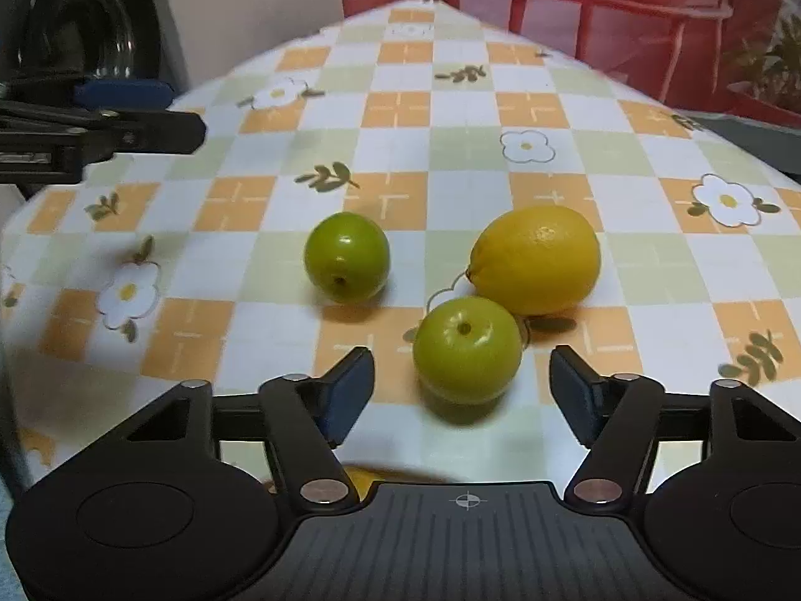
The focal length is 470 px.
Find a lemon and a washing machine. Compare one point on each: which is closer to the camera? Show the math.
Lemon: at (537, 258), depth ≈ 20.7 cm
Washing machine: at (94, 17), depth ≈ 77.3 cm
Comparison: 20.7 < 77.3
Closer: lemon
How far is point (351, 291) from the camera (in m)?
0.224
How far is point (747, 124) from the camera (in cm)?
87.9
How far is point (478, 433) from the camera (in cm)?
19.9
